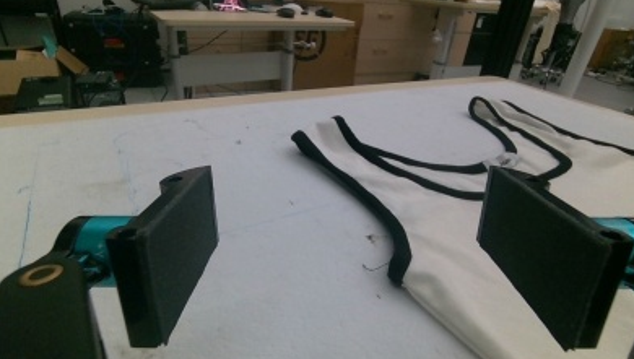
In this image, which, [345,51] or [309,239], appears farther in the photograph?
[345,51]

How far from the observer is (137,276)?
0.06 m

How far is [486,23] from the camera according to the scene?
7.631ft

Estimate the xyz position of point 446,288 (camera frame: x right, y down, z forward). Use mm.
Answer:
(65, 55, 176)

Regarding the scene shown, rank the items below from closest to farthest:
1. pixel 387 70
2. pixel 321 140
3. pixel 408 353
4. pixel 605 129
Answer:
pixel 408 353 → pixel 321 140 → pixel 605 129 → pixel 387 70

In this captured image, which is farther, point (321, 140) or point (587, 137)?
point (587, 137)

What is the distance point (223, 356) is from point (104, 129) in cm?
25.2

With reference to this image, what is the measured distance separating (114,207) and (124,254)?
0.562ft

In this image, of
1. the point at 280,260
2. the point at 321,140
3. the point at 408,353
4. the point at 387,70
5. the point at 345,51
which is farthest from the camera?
the point at 387,70

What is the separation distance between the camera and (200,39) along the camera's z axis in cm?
190.7

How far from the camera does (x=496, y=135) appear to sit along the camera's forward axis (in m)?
0.37

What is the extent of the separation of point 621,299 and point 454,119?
26.2 cm

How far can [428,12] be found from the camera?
96.87 inches

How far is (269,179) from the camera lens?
254 mm

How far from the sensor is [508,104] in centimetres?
47.2

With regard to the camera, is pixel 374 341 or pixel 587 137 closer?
pixel 374 341

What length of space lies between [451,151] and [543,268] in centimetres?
25.8

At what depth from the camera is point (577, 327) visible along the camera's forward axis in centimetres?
6.8

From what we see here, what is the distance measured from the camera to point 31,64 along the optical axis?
1560 mm

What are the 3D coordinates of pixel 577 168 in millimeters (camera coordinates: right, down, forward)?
(235, -10, 315)

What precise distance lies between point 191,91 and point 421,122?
6.159 feet

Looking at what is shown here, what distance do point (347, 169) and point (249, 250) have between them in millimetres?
116

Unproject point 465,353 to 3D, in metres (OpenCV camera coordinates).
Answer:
(0.062, 0.072, 0.145)
